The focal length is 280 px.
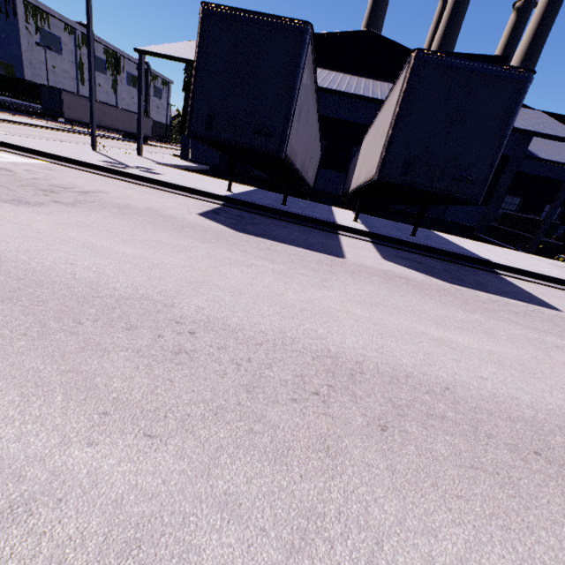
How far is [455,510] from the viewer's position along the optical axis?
169 centimetres

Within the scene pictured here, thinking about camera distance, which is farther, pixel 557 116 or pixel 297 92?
pixel 557 116

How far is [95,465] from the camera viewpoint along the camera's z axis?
1.50 meters

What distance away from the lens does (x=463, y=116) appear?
650 cm

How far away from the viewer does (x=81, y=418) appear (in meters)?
1.72

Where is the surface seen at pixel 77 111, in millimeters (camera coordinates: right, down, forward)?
(-23136, -19256, 31844)

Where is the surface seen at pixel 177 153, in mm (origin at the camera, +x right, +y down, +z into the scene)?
(-14963, -18498, 40406)

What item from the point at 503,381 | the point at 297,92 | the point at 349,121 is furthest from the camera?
the point at 349,121

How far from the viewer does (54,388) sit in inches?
73.4

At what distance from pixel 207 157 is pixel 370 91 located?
13.0 metres

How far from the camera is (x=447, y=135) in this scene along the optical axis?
6641 millimetres

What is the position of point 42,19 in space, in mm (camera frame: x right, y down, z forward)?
(-37093, -40645, 43719)

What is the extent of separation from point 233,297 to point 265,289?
595mm

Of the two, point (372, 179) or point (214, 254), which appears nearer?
point (214, 254)

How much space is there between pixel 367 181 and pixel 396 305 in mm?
4764

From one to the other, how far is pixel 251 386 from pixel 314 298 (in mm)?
2050

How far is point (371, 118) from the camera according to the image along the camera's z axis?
65.5 ft

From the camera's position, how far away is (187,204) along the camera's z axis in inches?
330

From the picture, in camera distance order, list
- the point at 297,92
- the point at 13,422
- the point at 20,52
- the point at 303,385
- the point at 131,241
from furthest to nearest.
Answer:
the point at 20,52, the point at 297,92, the point at 131,241, the point at 303,385, the point at 13,422

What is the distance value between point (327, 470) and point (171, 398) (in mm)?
1139

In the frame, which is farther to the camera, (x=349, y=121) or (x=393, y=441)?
(x=349, y=121)

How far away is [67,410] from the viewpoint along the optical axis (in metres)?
1.75

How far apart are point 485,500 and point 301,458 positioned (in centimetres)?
119
